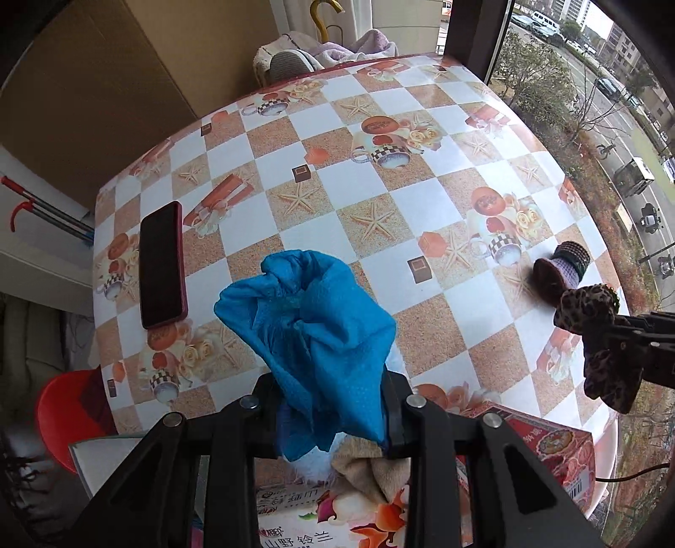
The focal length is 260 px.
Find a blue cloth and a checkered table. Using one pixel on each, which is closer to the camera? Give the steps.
Blue cloth: at (312, 320), depth ≈ 8.4 cm
Checkered table: at (421, 210), depth ≈ 26.7 cm
Compare the depths: 8.4 < 26.7
Closer to the camera: blue cloth
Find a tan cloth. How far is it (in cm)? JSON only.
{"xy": [371, 473], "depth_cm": 14.9}
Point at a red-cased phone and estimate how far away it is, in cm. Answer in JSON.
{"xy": [162, 263], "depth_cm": 27.1}
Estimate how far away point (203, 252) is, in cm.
27.8
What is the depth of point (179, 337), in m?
0.257
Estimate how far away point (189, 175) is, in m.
0.311
